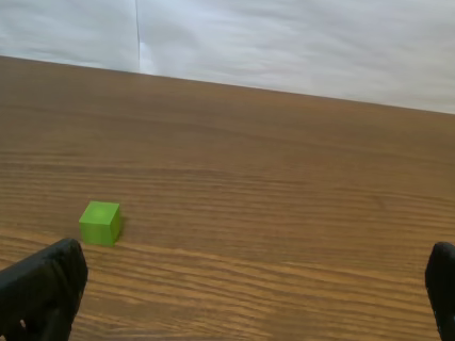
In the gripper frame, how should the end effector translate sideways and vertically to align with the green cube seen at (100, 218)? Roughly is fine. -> left 5 inches; down 5 inches
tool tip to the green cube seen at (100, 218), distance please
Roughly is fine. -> approx. 10 inches
